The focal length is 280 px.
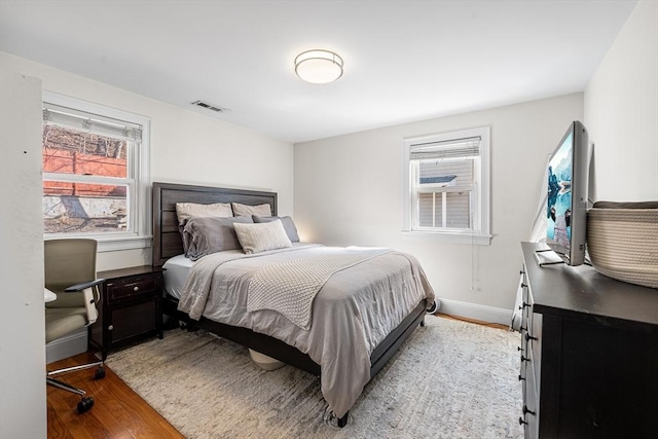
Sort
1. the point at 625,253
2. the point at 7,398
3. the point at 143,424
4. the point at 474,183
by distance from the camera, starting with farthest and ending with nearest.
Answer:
the point at 474,183 > the point at 143,424 > the point at 7,398 > the point at 625,253

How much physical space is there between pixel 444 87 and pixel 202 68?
7.14 ft

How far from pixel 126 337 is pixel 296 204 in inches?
116

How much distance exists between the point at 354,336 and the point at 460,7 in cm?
202

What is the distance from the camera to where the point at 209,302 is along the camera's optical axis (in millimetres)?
2322

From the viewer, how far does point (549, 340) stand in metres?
0.67

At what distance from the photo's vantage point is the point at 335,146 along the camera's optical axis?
4293mm

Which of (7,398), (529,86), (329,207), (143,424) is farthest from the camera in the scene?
(329,207)

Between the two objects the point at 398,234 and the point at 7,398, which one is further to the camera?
the point at 398,234

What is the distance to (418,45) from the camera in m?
1.97

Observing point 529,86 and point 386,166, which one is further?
point 386,166

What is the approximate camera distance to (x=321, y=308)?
1695 millimetres

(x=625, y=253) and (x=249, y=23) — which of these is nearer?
(x=625, y=253)

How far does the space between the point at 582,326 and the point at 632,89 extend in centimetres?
179

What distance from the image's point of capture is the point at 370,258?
8.23 ft

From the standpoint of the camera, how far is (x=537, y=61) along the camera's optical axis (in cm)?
217

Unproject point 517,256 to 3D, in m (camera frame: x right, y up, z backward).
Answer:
(2.05, -0.40, -3.03)

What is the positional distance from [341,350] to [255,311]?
0.71m

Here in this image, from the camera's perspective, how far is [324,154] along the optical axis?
443cm

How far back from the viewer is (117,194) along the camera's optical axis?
9.23 ft

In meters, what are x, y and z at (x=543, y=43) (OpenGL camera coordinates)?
(1.49, 1.23, -1.94)

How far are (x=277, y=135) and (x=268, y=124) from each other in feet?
1.61

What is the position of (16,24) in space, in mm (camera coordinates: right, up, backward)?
(-1988, 1245, -1772)
